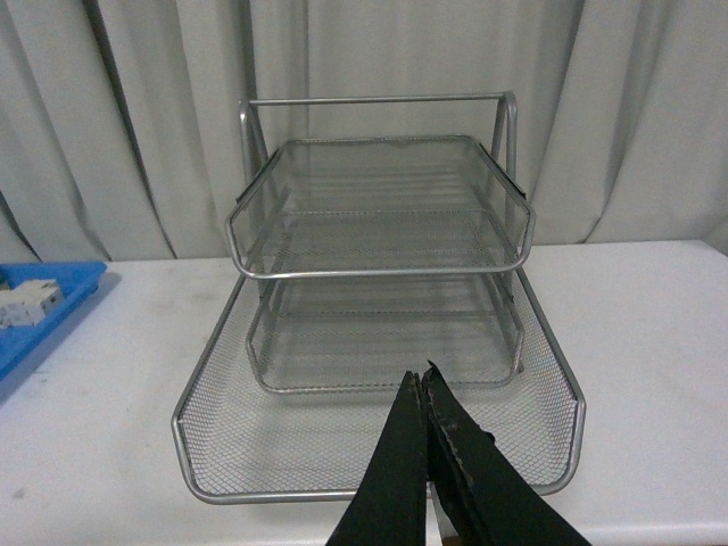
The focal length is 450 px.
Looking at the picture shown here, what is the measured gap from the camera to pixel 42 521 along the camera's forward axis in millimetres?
359

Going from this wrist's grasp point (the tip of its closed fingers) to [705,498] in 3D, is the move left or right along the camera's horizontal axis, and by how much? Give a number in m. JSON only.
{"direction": "right", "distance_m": 0.262}

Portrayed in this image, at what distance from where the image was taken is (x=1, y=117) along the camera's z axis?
0.60m

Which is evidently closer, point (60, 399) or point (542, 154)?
point (60, 399)

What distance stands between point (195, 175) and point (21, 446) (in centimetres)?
38.8

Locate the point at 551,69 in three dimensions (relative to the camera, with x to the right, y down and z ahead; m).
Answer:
(0.248, -0.277, 0.597)

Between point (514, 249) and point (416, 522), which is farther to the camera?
point (514, 249)

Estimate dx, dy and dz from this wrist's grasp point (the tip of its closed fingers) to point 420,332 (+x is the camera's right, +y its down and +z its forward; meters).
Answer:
(0.060, 0.043, 0.453)

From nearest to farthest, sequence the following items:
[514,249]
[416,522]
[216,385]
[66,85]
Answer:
[416,522], [216,385], [514,249], [66,85]

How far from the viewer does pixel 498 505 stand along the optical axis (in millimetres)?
62

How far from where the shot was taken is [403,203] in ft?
2.30

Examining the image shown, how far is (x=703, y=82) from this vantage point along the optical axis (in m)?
0.57

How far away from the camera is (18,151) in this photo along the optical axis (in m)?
0.62

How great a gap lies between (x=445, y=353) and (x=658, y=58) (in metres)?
0.46

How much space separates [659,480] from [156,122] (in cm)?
68.5

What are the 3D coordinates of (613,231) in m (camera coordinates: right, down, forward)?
(0.389, -0.074, 0.703)

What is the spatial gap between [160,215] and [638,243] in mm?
751

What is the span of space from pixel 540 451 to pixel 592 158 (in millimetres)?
501

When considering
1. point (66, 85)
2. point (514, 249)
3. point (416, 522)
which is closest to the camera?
point (416, 522)

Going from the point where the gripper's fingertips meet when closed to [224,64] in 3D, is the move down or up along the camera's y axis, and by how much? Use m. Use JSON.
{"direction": "up", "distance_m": 0.284}

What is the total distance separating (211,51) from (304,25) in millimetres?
118

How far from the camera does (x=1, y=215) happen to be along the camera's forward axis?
2.199 feet

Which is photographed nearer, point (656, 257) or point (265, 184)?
point (265, 184)

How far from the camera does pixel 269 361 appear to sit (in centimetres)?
51.5

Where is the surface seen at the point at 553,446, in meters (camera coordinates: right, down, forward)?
(0.114, 0.102, 0.272)

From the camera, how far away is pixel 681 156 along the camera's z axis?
63.0 cm

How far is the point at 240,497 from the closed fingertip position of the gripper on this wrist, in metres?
0.20
